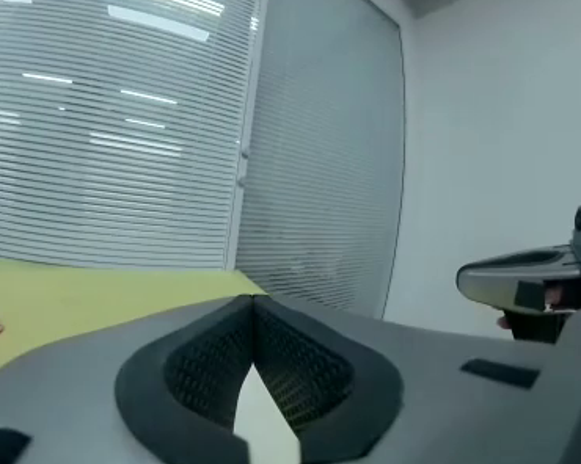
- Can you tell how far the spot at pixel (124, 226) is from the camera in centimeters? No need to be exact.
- 60 cm
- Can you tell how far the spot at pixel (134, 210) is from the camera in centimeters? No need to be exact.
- 61 cm
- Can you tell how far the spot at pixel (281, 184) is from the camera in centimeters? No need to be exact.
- 91 cm
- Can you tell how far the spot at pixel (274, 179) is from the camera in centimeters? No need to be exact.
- 89 cm
